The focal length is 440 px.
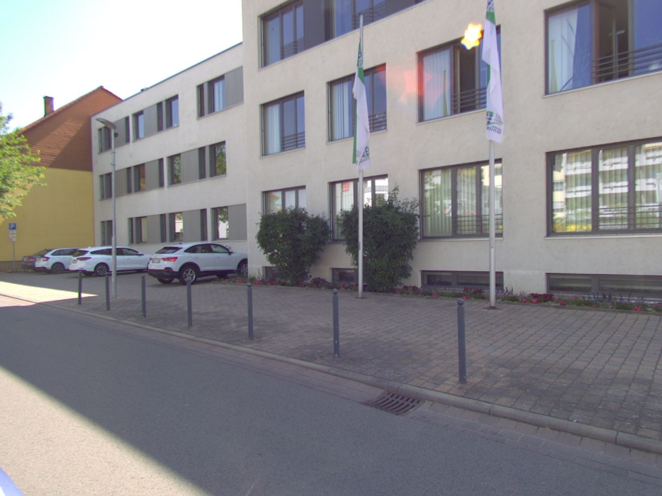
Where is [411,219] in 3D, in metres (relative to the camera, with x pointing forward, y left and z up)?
(11.28, -2.10, 0.71)

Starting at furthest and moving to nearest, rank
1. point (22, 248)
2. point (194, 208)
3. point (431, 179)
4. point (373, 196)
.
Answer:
point (22, 248)
point (194, 208)
point (373, 196)
point (431, 179)

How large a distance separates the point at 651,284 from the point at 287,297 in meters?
8.52

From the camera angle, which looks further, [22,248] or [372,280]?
[22,248]

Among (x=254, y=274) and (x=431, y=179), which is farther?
(x=254, y=274)

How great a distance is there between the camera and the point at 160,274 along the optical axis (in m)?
15.7

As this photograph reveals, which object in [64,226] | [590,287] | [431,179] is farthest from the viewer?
[64,226]

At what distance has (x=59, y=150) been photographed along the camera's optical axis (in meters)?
30.8

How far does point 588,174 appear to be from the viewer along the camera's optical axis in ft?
33.2

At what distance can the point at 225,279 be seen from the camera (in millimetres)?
18764

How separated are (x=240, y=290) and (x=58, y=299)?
5.45 m

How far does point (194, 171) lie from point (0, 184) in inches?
400

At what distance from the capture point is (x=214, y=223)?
23.3m

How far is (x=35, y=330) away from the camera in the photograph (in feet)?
27.5

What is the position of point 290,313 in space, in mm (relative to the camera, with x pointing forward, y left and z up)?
(9324, 862, -1364)

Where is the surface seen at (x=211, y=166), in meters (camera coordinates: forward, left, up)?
(23.15, 6.35, 4.22)

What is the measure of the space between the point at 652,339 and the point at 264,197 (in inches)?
515

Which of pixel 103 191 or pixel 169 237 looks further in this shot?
pixel 103 191

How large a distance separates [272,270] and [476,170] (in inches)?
341

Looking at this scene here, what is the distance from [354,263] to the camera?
1166cm

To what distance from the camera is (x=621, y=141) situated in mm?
9387

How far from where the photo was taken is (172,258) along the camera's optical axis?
623 inches

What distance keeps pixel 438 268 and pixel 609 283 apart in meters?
3.97
